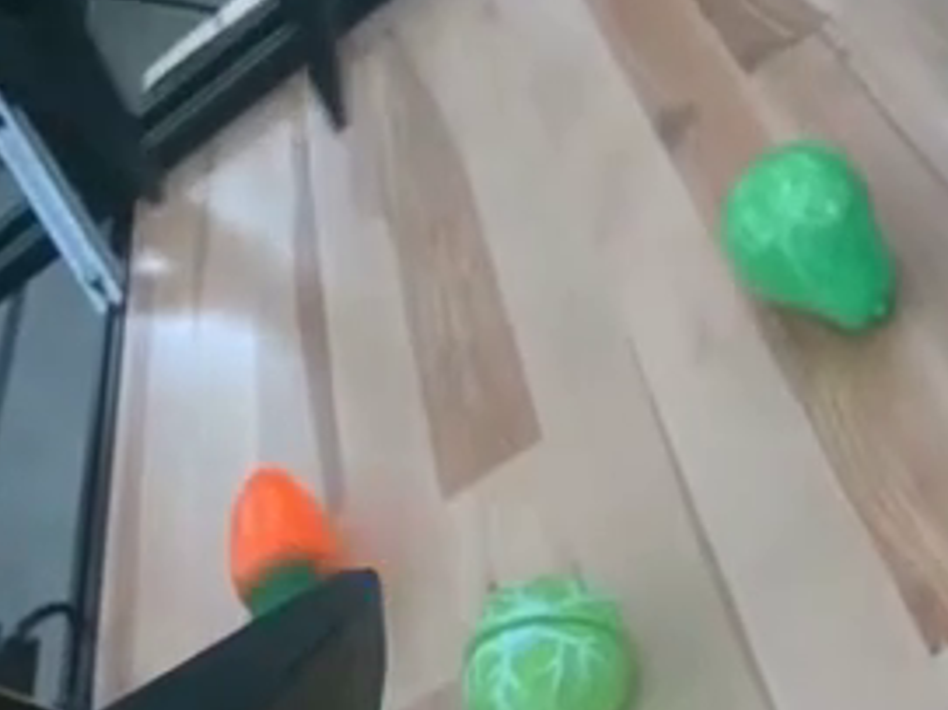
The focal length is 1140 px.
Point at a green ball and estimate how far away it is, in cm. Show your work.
Position in the image: (554, 655)
Opposite edges: (467, 668), (631, 668)
Apparent size = 631 - 467 = 164 px
Physical size ~ 4.5 cm
Distance from the camera = focal length * physical size / apparent size = 1140 * 4.5 / 164 = 31.3 cm
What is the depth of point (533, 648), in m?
0.308
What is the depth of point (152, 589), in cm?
49.3
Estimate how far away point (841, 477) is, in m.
0.334
